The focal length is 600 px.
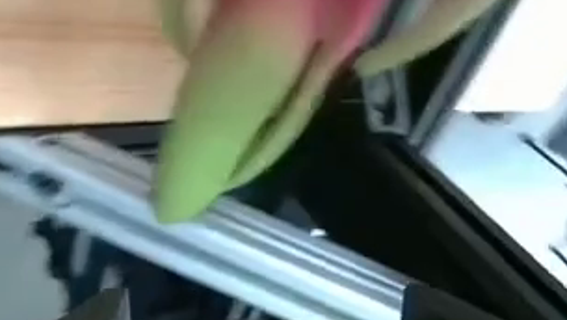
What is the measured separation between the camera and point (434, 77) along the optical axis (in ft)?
0.865

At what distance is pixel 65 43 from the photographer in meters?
0.173

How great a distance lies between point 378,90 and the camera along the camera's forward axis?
250 millimetres

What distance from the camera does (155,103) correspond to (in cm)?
20.2

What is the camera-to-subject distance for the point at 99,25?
176 millimetres

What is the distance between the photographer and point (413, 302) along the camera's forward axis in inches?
4.03

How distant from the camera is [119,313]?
0.089m

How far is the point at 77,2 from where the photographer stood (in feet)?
0.552

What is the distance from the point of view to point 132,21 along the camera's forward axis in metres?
0.182
